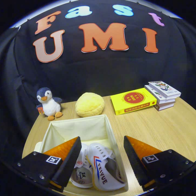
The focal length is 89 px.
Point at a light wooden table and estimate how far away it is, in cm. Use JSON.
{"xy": [164, 127], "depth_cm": 34.9}
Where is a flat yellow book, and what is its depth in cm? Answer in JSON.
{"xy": [133, 100], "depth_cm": 50.5}
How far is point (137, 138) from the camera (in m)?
0.338
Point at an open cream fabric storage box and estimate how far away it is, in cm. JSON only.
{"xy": [77, 127], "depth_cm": 28.2}
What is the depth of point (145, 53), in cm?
57.8
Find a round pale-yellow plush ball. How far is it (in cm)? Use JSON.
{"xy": [89, 104], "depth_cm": 44.2}
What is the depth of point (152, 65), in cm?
63.9
